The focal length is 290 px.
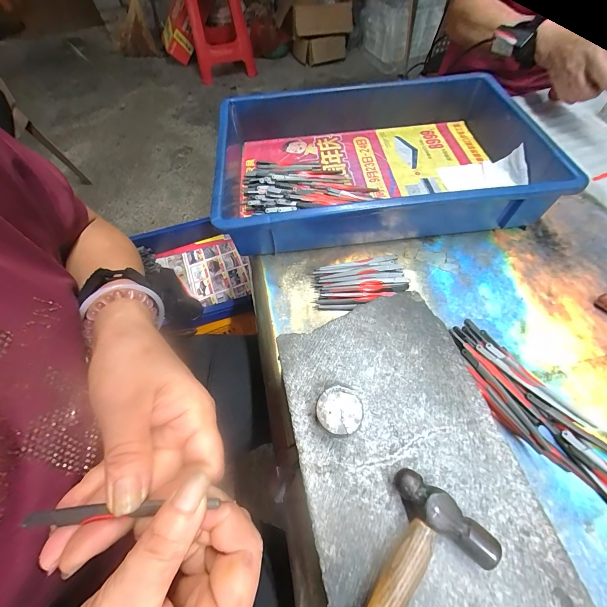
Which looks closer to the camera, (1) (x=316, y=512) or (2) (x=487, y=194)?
(1) (x=316, y=512)

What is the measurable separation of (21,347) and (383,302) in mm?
274

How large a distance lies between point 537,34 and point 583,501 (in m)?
0.658

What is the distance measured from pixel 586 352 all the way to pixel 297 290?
1.029ft

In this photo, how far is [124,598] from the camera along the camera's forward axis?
0.115m

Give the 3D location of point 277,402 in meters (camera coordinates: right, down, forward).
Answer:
(-0.027, 0.104, 0.304)

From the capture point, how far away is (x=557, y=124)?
0.509 m

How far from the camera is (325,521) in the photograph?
0.197 meters

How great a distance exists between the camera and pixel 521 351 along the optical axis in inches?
12.00

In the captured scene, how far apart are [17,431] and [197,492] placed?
12.4 cm

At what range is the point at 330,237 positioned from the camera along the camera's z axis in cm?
38.7

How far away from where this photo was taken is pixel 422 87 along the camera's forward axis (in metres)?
0.499

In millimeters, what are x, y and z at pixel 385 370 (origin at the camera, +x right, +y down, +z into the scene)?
(70, 57, 245)

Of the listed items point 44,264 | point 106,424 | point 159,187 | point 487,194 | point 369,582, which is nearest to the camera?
point 106,424

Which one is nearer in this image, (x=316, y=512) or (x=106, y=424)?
(x=106, y=424)

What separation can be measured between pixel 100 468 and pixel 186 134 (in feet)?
6.201

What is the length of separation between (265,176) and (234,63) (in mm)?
2117

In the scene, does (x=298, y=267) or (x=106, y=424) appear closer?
(x=106, y=424)

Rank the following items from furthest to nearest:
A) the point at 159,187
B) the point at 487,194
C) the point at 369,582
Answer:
the point at 159,187
the point at 487,194
the point at 369,582

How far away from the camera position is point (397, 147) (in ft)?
1.649

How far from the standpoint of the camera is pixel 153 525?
12.9 centimetres

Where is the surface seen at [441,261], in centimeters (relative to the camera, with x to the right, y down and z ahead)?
(17.7, -5.4, 37.2)

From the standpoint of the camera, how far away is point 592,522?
0.230 meters
